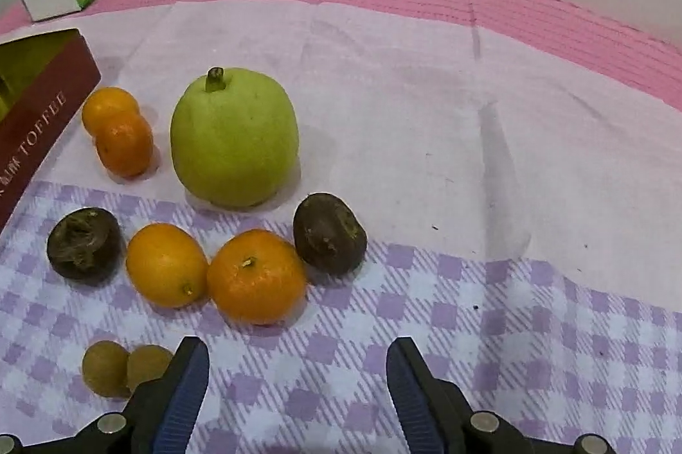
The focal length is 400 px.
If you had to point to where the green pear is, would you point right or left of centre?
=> left
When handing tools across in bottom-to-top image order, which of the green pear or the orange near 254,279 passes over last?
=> the green pear
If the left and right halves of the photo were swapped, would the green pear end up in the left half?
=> no
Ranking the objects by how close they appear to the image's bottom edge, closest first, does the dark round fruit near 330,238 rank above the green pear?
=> yes
